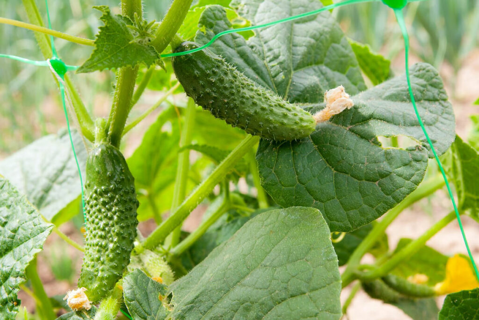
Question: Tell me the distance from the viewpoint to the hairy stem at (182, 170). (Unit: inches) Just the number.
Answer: 20.2

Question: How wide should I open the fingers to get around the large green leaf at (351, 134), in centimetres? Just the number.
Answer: 15.4

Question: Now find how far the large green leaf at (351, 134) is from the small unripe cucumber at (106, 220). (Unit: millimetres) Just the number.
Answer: 150

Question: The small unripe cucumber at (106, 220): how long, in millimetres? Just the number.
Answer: 87

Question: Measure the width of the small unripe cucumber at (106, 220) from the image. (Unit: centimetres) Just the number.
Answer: 2.9

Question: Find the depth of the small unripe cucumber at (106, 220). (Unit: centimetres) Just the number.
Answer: 39.0

